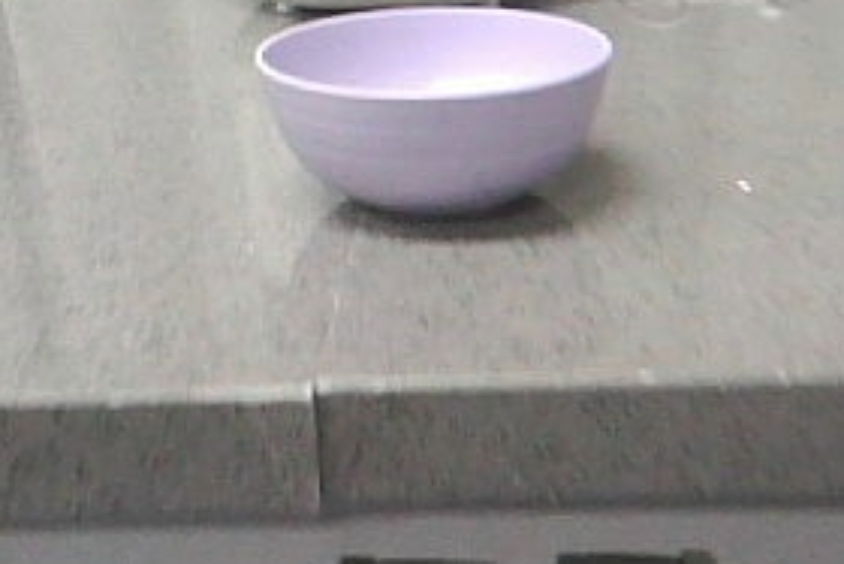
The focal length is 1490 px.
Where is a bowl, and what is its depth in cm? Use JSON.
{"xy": [426, 113], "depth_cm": 50.3}
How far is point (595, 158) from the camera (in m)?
0.62
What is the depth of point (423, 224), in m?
0.55
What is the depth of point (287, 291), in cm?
49.8
